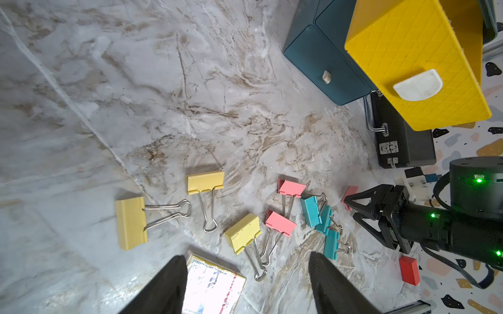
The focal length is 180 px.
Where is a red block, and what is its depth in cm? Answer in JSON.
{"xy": [409, 268], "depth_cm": 47.2}
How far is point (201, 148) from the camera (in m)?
0.253
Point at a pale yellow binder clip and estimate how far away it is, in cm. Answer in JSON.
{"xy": [208, 181], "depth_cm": 24.2}
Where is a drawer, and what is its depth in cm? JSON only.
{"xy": [311, 52], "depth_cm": 33.1}
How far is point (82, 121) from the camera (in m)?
0.192
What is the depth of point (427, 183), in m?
0.317
